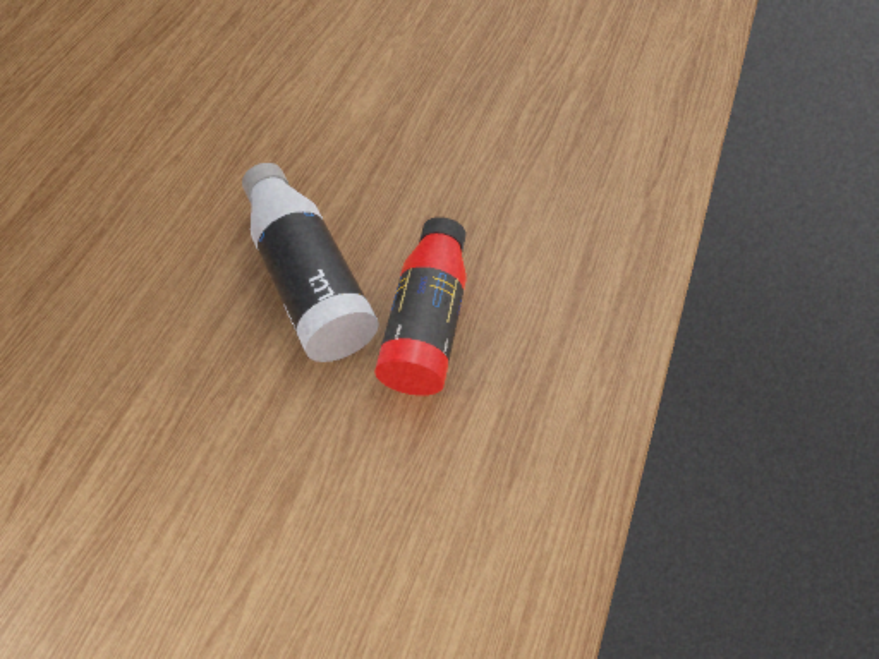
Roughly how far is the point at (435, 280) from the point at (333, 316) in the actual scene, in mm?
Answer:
67 millimetres
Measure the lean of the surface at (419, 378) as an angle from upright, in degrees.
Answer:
0 deg
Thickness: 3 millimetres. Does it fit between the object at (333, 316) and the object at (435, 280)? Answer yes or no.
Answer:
Yes
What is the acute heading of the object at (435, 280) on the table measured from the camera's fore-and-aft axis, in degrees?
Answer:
9 deg
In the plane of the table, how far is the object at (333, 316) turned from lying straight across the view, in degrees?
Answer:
63 deg
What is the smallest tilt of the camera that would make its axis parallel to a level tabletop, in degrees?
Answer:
59 deg
